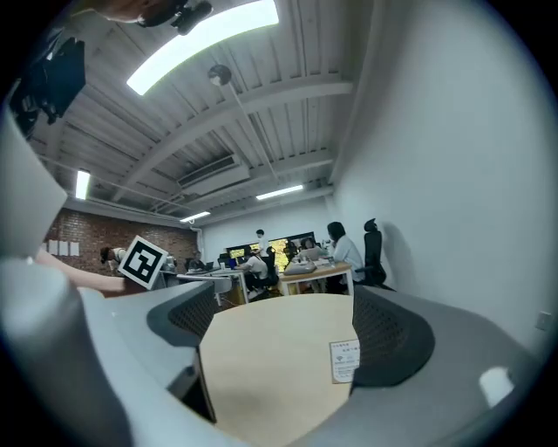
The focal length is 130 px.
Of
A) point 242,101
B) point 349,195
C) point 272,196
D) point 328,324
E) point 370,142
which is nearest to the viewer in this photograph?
point 328,324

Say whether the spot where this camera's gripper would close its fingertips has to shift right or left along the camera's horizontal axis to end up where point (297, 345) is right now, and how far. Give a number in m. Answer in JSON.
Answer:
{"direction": "right", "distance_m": 0.063}

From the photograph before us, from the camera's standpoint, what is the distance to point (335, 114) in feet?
5.594

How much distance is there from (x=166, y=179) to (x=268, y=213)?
3194 millimetres

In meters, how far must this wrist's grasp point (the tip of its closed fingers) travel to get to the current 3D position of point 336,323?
0.528

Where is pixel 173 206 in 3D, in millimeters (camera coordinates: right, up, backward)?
(-3186, 472, -3282)

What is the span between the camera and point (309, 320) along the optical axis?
49.8cm

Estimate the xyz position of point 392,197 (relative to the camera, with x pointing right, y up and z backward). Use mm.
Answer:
(1307, 289, -1267)

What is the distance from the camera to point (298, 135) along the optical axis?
213.3cm

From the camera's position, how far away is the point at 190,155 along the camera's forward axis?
199.5cm

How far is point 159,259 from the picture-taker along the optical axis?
0.182m

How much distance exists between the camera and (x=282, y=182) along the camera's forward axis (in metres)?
3.831

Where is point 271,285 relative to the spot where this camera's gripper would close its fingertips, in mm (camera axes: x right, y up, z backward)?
(-190, -1225, -2435)

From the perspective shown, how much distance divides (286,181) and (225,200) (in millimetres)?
2177

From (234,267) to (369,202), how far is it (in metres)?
2.842

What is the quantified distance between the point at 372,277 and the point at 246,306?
142.0 cm

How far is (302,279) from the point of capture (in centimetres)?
131.6

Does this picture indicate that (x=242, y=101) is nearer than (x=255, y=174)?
Yes

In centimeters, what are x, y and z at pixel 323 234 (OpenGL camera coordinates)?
(137.7, -39.8, -423.4)

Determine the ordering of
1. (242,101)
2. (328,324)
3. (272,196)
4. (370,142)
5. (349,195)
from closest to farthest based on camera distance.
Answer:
1. (328,324)
2. (242,101)
3. (370,142)
4. (349,195)
5. (272,196)

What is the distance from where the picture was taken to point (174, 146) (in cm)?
138.3

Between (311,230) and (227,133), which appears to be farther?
(311,230)

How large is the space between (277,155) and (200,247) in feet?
15.339

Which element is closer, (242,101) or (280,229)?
(242,101)

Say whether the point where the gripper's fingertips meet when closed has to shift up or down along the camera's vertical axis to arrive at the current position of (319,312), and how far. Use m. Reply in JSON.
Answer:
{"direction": "down", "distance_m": 0.378}

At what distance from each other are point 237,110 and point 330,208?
348.8 cm

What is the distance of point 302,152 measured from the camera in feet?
8.602
